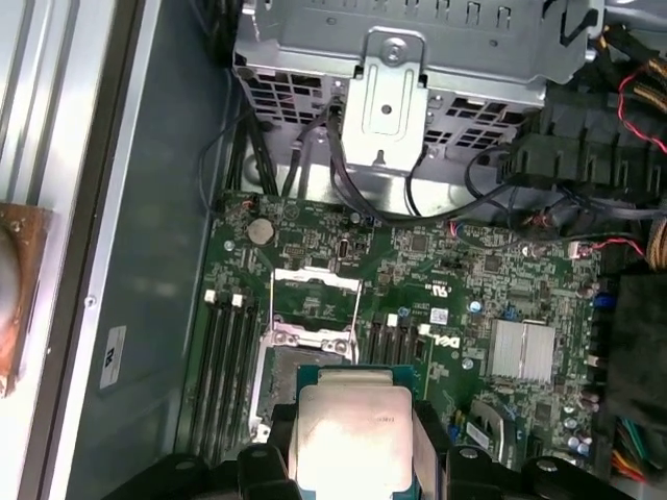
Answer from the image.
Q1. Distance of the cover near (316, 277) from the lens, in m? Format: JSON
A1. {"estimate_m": 0.320}

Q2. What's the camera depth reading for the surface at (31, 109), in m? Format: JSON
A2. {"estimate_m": 0.356}

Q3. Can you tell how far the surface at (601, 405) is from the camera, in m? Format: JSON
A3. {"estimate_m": 0.299}

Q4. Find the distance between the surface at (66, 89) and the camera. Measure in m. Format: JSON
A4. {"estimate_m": 0.357}

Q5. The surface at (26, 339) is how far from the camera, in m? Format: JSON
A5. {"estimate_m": 0.337}

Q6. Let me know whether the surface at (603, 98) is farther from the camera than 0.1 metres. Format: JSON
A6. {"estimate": true}

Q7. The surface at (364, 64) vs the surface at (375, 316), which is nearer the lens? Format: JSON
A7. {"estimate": "surface at (364, 64)"}

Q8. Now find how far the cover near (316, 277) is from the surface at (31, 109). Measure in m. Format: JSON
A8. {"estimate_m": 0.290}

